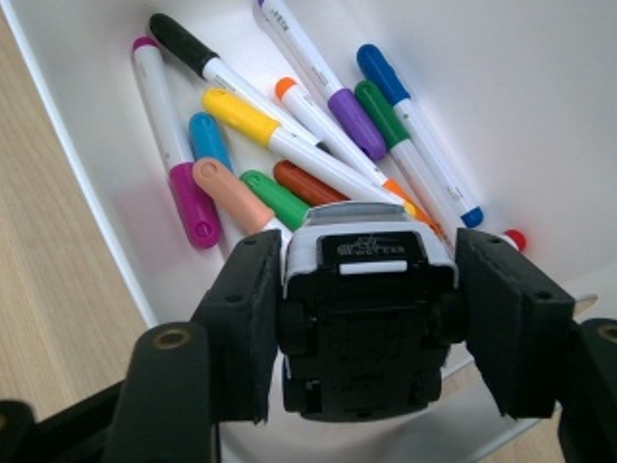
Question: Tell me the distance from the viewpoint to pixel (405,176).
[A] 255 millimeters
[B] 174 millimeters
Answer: [A]

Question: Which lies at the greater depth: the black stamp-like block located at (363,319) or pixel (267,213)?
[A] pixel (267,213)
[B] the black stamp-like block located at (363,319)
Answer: [A]

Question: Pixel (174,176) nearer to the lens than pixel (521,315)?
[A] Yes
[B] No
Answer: [B]

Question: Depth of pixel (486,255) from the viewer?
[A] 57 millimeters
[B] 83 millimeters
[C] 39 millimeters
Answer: [B]

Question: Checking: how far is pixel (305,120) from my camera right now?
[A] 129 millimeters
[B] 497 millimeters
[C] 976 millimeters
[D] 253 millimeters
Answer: [D]

